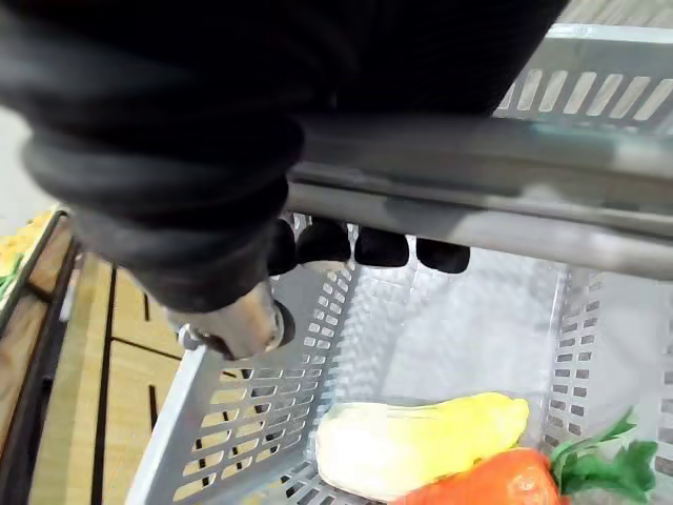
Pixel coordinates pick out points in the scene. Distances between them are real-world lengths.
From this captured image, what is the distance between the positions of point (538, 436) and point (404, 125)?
287 millimetres

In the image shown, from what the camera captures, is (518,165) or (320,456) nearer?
(518,165)

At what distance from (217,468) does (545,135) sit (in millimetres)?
255

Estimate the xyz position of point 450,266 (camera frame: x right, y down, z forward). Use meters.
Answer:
(0.042, 0.001, 0.109)

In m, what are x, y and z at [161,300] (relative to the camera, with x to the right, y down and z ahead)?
(-0.037, 0.008, 0.071)

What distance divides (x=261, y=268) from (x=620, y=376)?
24.1 centimetres

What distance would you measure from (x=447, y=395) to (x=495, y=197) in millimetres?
262

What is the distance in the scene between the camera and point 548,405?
0.849 feet

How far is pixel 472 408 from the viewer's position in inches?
9.75

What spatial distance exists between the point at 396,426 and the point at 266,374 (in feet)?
0.37

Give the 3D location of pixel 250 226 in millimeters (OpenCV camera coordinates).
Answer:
(-15, -7, 61)

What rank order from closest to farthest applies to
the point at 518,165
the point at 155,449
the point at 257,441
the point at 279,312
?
the point at 518,165, the point at 279,312, the point at 155,449, the point at 257,441

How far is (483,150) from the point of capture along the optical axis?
68 millimetres

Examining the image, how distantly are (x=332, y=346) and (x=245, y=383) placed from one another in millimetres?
129

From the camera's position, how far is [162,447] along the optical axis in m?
0.17

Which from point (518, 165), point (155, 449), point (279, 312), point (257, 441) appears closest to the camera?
point (518, 165)

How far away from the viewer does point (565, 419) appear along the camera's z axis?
0.23 m

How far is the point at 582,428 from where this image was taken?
209mm

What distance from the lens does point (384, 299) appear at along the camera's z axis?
0.34 meters

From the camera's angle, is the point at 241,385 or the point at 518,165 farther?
the point at 241,385

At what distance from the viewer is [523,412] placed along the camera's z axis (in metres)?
0.24

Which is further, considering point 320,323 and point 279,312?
point 320,323

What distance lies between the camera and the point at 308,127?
81 mm
